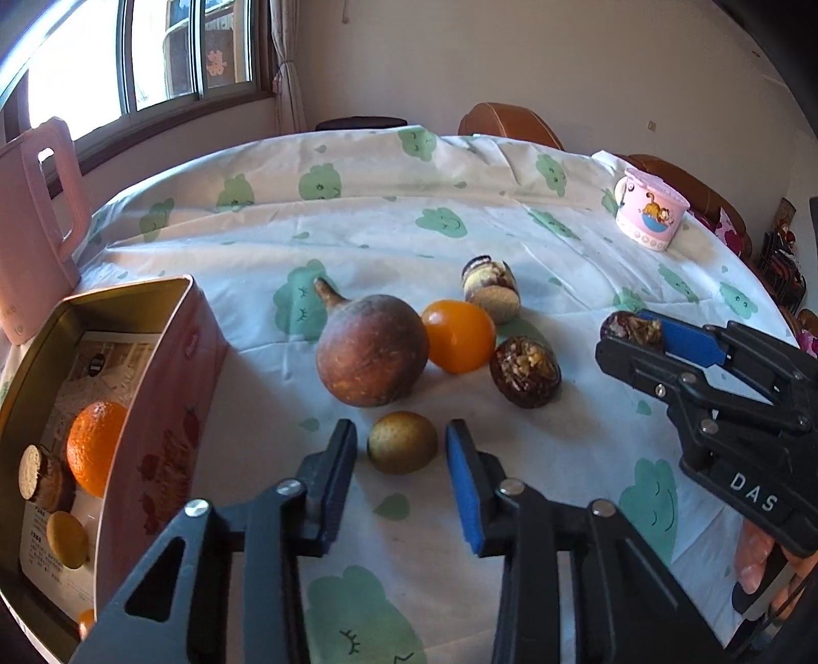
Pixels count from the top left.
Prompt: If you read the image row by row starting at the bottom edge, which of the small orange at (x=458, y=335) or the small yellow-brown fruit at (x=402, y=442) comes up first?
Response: the small yellow-brown fruit

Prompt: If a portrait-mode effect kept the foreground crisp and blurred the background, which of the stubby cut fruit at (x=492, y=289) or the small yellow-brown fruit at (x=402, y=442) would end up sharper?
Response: the small yellow-brown fruit

